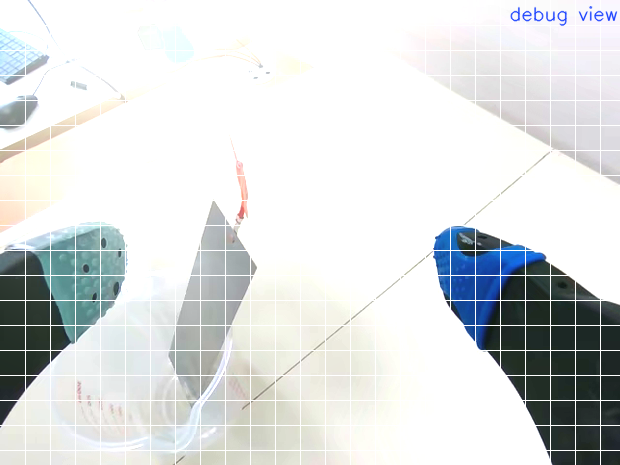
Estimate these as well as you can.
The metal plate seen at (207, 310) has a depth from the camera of 0.200 meters.
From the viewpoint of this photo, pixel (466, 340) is 0.269 meters away.
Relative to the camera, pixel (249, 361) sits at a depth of 0.271 meters.
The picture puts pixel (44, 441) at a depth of 0.249 meters.
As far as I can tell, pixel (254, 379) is 0.264 meters from the camera.
